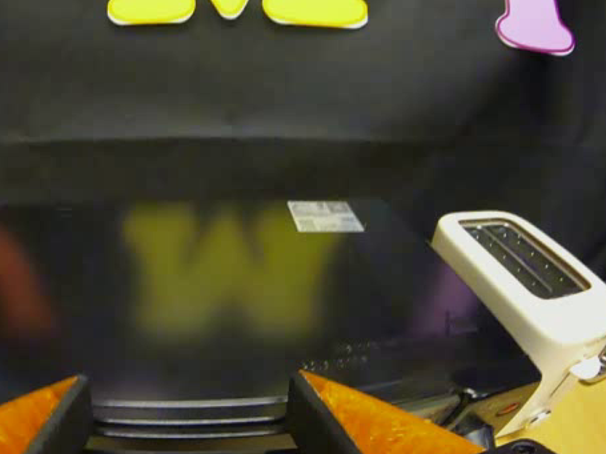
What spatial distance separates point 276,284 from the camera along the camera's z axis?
21.2 cm

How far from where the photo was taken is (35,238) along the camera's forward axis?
0.218m

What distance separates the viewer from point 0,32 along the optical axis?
364 mm

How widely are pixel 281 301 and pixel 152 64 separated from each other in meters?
0.389

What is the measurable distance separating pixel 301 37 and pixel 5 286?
1.469ft

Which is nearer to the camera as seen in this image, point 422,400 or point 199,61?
point 422,400

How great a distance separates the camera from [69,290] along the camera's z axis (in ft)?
0.595

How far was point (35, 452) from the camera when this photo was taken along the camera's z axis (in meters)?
0.078

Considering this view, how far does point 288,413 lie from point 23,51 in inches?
20.25

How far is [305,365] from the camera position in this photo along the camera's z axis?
16.2 centimetres

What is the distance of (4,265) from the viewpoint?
0.188 m

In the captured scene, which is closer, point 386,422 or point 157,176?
point 386,422

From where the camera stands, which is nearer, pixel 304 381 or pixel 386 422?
pixel 386 422

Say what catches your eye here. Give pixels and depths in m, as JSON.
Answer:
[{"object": "white toaster", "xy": [528, 292], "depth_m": 0.274}, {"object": "black electric oven", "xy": [173, 292], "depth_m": 0.194}]

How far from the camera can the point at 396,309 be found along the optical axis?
0.665 ft

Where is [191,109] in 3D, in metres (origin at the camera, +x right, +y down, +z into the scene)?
(-0.129, -0.160, 0.478)

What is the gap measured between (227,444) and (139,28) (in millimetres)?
482

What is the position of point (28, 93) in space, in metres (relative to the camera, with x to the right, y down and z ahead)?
(-0.322, -0.186, 0.411)
